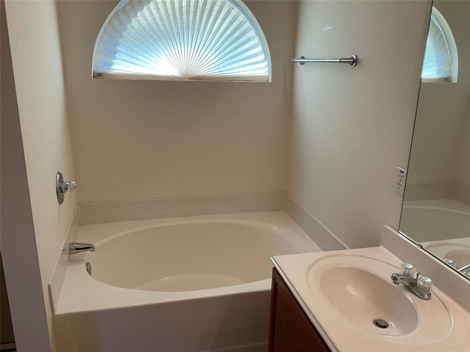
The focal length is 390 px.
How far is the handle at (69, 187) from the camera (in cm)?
212.9
